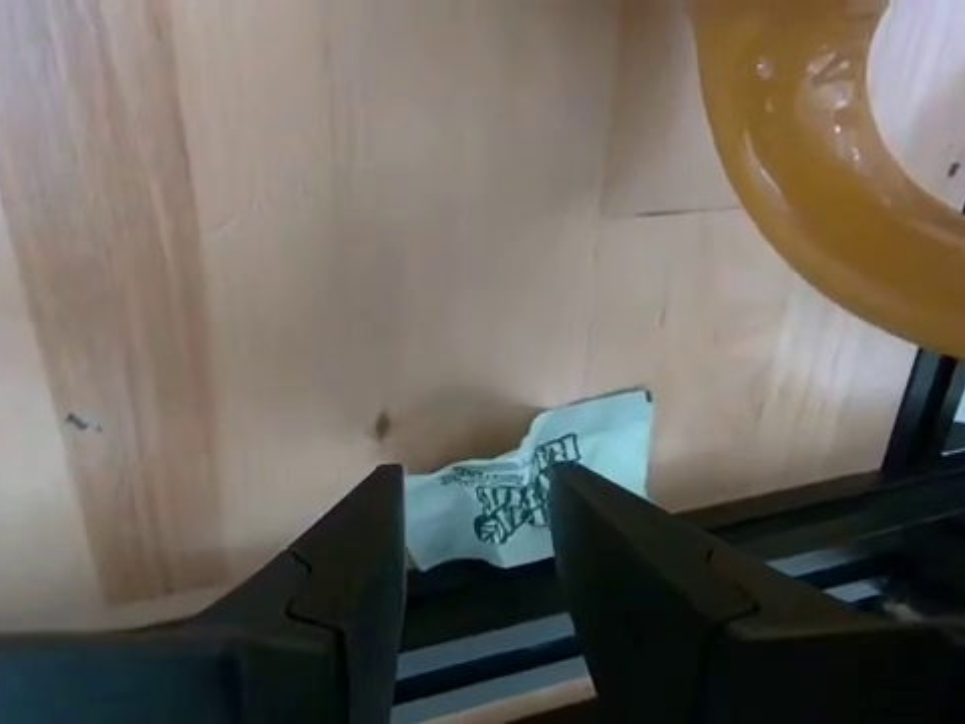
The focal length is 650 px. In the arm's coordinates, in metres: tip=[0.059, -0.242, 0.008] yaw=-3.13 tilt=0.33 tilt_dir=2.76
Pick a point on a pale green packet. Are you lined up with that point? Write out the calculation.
Pale green packet: at (473, 503)
Where the gripper would land: (424, 407)
Gap right in the picture: about 0.008 m
Gap up in the picture: about -0.021 m
Picture right, in the arm's axes = (cos(yaw), sin(yaw)) = (cos(-3.13), sin(-3.13)) = (-1.000, -0.012)
Picture up, in the arm's axes = (-sin(yaw), cos(yaw)) = (0.012, -1.000)
Move = gap right * picture right + gap up * picture up = 0.008 * (-1.000, -0.012) + (-0.021) * (0.012, -1.000) = (-0.008, 0.021) m
New position = tip + move = (0.059, -0.242) + (-0.008, 0.021) = (0.051, -0.221) m
Distance to move = sqrt((-0.008)^2 + 0.021^2) = 0.022 m
Lined up (within 0.02 m)? 0.022 >= 0.02, so no
